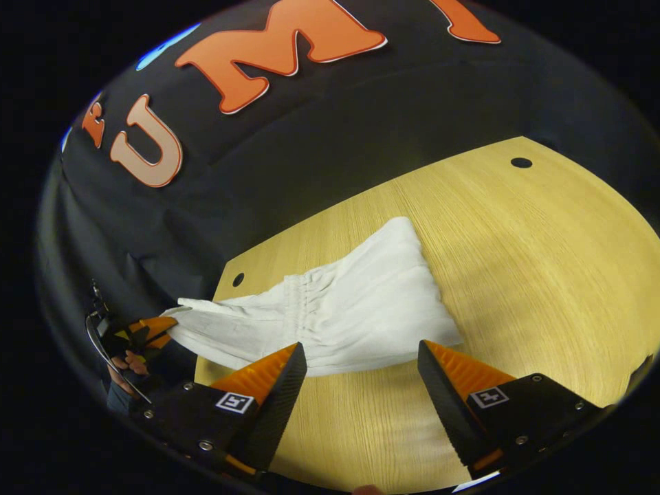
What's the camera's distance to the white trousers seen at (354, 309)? Maybe 29.6 cm.
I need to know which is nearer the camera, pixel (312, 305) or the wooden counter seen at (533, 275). The wooden counter seen at (533, 275) is in front.
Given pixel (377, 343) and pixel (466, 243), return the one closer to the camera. It looks like pixel (377, 343) is nearer.
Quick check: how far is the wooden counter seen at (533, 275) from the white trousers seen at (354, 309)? About 26.5 cm apart.
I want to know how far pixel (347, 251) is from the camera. Roughly 46.9 cm from the viewpoint.
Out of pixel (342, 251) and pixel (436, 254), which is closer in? Pixel (436, 254) is closer to the camera.
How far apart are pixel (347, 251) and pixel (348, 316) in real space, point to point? approx 20.0 cm
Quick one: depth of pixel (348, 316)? It's 29.8 cm away.
